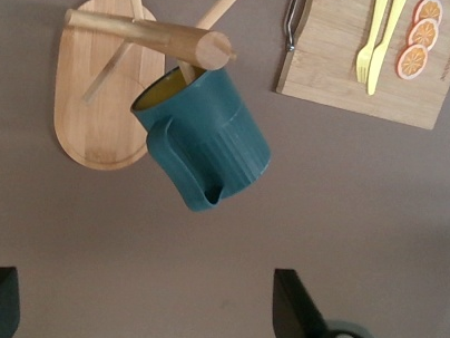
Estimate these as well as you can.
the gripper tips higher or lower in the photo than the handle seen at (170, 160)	Lower.
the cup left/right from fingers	0.03 metres to the right.
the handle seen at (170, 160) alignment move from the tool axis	0.01 metres to the right and 0.03 metres up.
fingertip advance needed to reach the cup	0.16 metres.
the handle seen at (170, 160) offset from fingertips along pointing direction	0.15 metres.
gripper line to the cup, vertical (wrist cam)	0.04 metres up.
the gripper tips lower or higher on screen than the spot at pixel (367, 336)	Higher.
